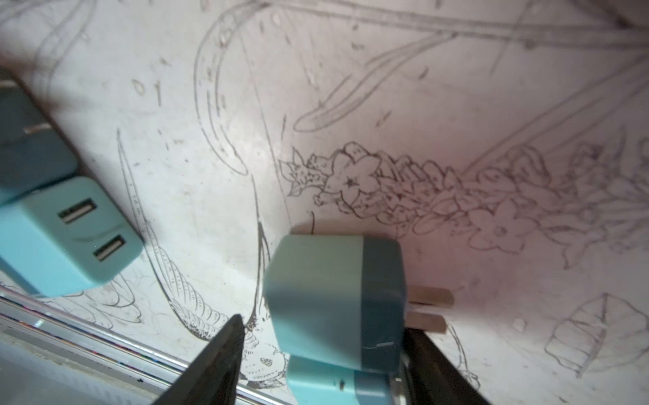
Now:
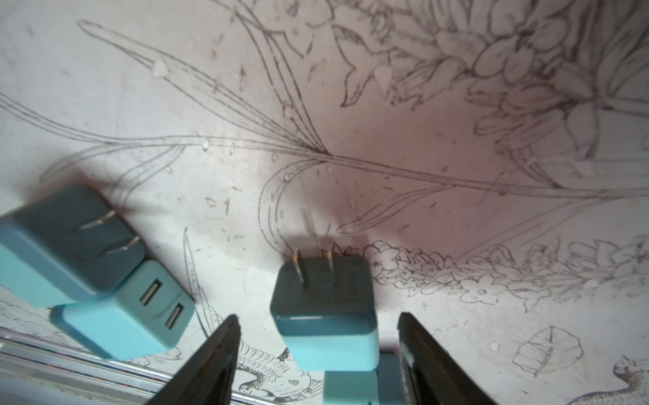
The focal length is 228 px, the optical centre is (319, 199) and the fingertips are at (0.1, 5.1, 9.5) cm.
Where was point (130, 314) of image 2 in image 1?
[41, 227]
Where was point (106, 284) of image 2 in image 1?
[9, 181]
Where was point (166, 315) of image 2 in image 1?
[96, 242]
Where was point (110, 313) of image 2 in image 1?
[16, 224]
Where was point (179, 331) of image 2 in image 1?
[115, 267]
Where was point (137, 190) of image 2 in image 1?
[57, 73]
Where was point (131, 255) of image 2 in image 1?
[55, 161]
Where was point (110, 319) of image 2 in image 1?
[17, 231]
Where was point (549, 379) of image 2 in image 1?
[598, 382]
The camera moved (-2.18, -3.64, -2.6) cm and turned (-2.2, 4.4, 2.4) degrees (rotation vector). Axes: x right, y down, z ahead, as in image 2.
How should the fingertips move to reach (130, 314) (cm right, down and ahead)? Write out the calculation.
Match in image 1: (41, 227)
Lens distortion: small
With the camera's turn undone = (41, 227) rotated by (2.2, -4.4, -2.4) degrees = (-4, 234)
Parallax in x = -4 - 130 = -134 px
Pixels from centre = -4 - 319 = -323 px
Depth = (focal length * move right - pixels from centre * move ahead) / parallax = (228 * (-2.18) - (-323) * (-2.6)) / (-134) = (-497.04 - 839.8) / (-134) = -1336.84 / (-134) = 10.0 cm
Right of the camera ~ -8.3 cm
Down from the camera ~ 4.7 cm
Offset = (right, down, depth) - fingertips = (-8.3, 4.7, 10.0) - (0.1, 5.1, 9.5) = (-8.4, -0.4, 0.5) cm
Between the fingers? no
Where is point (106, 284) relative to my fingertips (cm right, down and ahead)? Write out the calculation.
Match in image 1: (9, 181)
Lens distortion: small
With the camera's turn undone = (9, 181) rotated by (2.2, -4.4, -2.4) degrees = (-49, 184)
Parallax in x = -49 - 106 = -155 px
Pixels from centre = -49 - 319 = -368 px
Depth = (focal length * move right - pixels from centre * move ahead) / parallax = (228 * (-2.18) - (-368) * (-2.6)) / (-155) = (-497.04 - 956.8) / (-155) = -1453.84 / (-155) = 9.4 cm
Right of the camera ~ -8.8 cm
Down from the camera ~ 3.3 cm
Offset = (right, down, depth) - fingertips = (-8.8, 3.3, 9.4) - (0.1, 5.1, 9.5) = (-8.9, -1.8, -0.1) cm
Between the fingers? no
